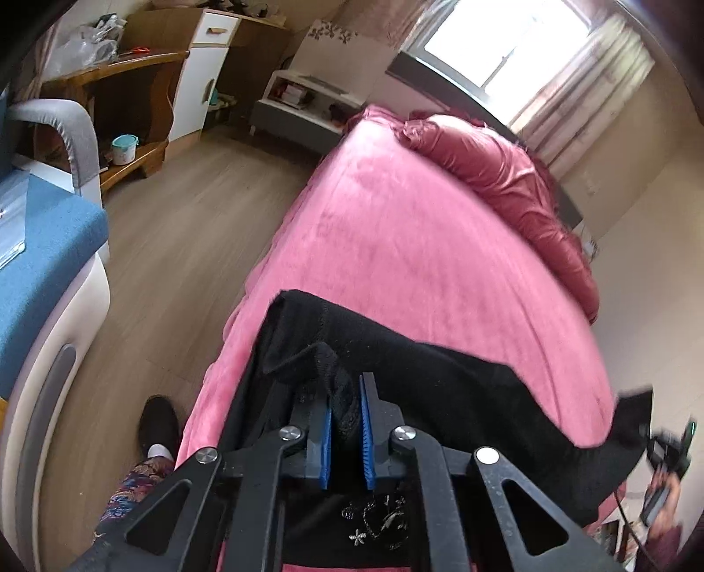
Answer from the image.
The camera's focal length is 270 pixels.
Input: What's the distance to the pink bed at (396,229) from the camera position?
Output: In this image, the depth of the pink bed at (396,229) is roughly 440 millimetres.
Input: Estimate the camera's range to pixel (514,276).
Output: Pixel (514,276) lies at roughly 629 millimetres from the camera.
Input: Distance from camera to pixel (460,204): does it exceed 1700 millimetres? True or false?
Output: False
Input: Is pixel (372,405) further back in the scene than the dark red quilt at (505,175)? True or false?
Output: False
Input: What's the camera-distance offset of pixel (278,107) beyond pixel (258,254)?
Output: Depth-wise, pixel (278,107) exceeds pixel (258,254) by 254 millimetres.
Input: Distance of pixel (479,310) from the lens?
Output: The image puts pixel (479,310) at a depth of 418 millimetres.
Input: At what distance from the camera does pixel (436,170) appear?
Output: The distance between the lens and pixel (436,170) is 842 millimetres.
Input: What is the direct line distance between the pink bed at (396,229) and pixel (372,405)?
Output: The actual distance between the pink bed at (396,229) and pixel (372,405) is close to 396 millimetres.
